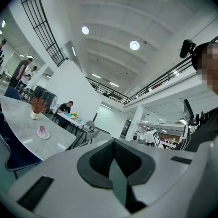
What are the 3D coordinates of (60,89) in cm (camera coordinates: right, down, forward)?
(-290.7, -114.8, 330.2)

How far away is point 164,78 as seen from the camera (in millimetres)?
1974

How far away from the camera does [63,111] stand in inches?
78.93

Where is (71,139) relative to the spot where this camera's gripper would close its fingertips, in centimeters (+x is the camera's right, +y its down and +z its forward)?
(-47.4, 32.2, 57.5)

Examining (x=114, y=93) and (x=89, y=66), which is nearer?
(x=114, y=93)

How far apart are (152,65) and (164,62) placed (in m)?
0.97

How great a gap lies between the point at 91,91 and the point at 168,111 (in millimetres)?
4194

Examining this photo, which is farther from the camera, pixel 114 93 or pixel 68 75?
pixel 114 93

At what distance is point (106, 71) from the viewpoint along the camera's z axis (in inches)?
258.09

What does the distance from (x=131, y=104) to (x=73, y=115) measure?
3.41m

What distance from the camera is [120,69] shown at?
561.3 cm

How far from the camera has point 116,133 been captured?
583.3cm

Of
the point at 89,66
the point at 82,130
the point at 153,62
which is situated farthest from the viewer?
the point at 89,66

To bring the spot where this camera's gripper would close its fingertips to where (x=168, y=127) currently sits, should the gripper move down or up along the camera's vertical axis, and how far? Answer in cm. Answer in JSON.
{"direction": "down", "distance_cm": 43.7}

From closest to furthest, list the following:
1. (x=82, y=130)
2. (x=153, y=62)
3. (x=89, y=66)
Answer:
1. (x=82, y=130)
2. (x=153, y=62)
3. (x=89, y=66)

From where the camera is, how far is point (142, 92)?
3903 mm

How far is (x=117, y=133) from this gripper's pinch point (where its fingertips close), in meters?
6.20

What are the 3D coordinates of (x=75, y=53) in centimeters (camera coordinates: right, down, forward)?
(-295.4, -474.3, 421.5)

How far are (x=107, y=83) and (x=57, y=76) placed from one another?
19.327 ft

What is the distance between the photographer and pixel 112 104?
5101mm

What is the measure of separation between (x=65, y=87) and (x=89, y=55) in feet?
14.95

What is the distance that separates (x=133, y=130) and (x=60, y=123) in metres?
2.78

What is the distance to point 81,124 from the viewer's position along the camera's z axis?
1598 mm

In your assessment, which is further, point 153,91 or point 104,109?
point 104,109

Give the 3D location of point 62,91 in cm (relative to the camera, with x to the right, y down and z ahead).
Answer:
(-273.3, -100.6, 331.1)

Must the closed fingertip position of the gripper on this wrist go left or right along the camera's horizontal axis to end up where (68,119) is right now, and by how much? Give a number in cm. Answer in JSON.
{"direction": "left", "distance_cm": 102.9}

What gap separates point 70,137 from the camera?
726 mm
